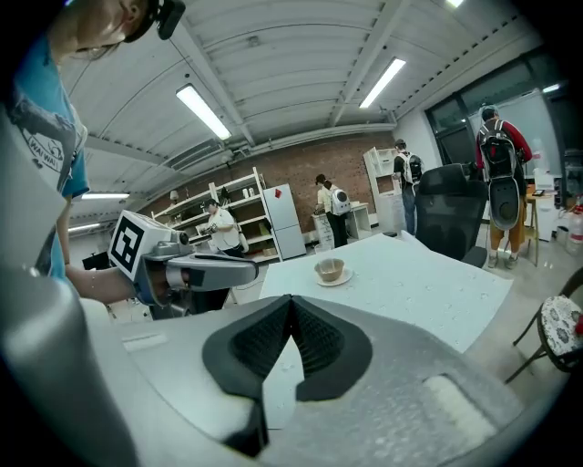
How far from the camera would you say the point at (363,190) is (meters)? Answer: 3.15
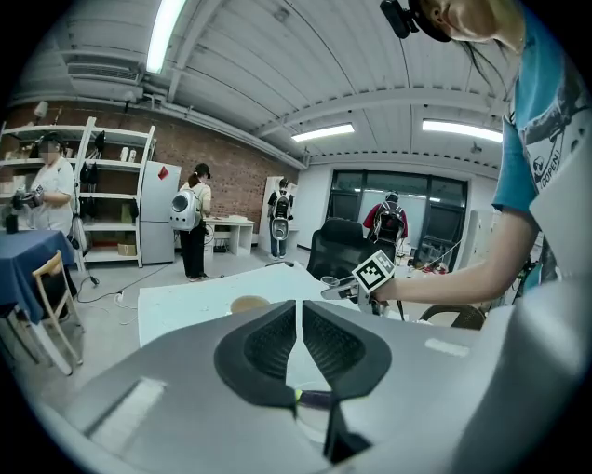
How far from the camera would you say the point at (303,198) is (meters)? Answer: 4.23
